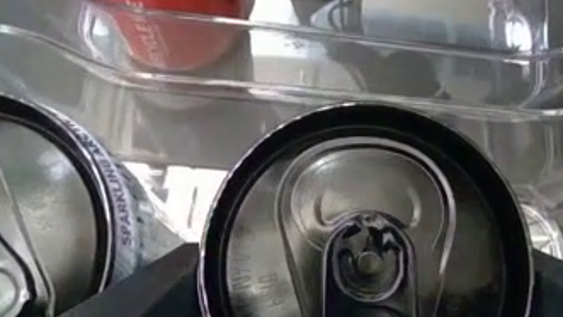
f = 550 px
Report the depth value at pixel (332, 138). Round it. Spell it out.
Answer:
Ten centimetres
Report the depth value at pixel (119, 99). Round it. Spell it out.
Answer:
Twenty-seven centimetres
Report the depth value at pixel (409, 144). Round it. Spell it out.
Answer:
Ten centimetres
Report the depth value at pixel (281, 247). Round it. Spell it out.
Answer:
Ten centimetres
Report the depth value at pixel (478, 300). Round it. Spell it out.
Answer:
Nine centimetres
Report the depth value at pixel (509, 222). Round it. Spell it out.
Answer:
Nine centimetres
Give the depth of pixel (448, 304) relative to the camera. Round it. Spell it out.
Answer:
Nine centimetres
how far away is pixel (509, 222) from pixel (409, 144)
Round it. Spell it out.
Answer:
Two centimetres
